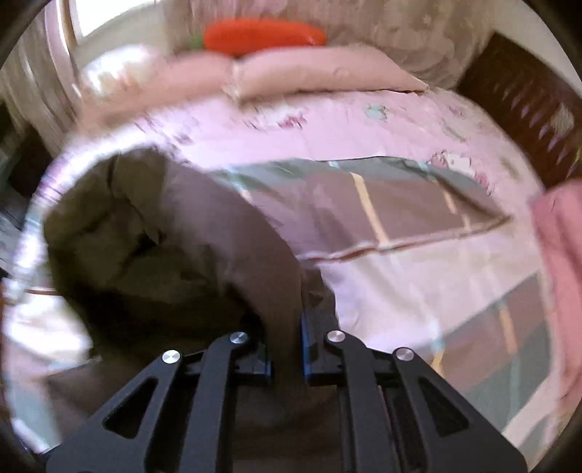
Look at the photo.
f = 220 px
For my depth test, please say which of the point at (406, 136) and the point at (375, 235) is the farther object.
The point at (406, 136) sits farther back.
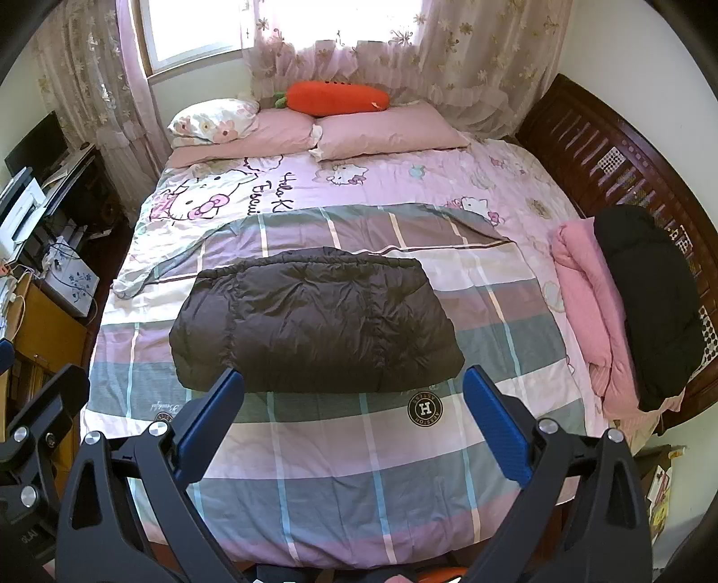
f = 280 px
For my depth test, please say which of the point at (540, 308) and the point at (405, 147) is the farther object.
The point at (405, 147) sits farther back.
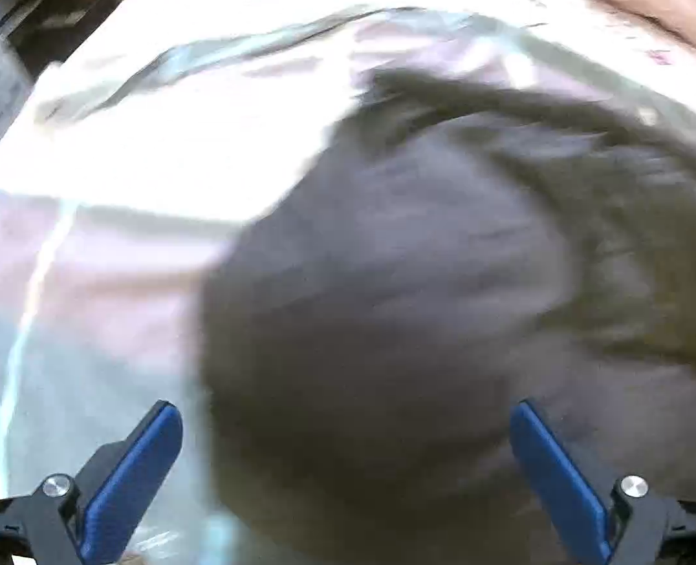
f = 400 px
For my depth test, please say which of the point at (72, 362) and the point at (130, 165) is the farther object.
The point at (130, 165) sits farther back.
